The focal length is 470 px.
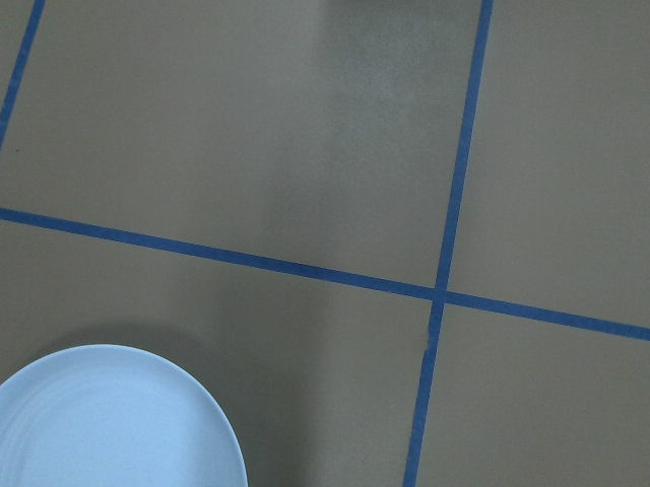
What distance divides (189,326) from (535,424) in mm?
291

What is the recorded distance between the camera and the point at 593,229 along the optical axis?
1.283 ft

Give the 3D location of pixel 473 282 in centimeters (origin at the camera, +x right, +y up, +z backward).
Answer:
(12.2, -3.4, -38.8)

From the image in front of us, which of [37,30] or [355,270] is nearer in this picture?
[355,270]

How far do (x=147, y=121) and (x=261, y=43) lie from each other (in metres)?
0.122

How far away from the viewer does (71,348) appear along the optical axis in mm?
361

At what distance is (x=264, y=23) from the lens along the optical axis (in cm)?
42.0

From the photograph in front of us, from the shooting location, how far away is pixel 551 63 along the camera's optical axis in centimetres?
41.0

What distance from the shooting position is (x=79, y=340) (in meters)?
0.390

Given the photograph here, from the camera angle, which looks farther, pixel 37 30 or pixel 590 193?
pixel 37 30

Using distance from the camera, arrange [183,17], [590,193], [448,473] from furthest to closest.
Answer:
[183,17] > [590,193] > [448,473]

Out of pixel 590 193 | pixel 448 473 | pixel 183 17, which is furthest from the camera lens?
pixel 183 17

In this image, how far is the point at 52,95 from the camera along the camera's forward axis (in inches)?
16.35

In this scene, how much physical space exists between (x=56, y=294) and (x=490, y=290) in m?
0.362

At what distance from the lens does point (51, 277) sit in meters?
0.396

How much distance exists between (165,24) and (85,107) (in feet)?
0.334

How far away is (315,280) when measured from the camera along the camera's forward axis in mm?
391

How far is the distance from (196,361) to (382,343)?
153mm

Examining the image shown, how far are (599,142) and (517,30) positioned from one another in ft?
0.398

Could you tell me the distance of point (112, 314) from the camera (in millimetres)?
392

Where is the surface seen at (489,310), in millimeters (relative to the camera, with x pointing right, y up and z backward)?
(133, -57, -385)

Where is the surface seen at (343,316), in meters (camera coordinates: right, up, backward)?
(0.014, -0.061, -0.387)
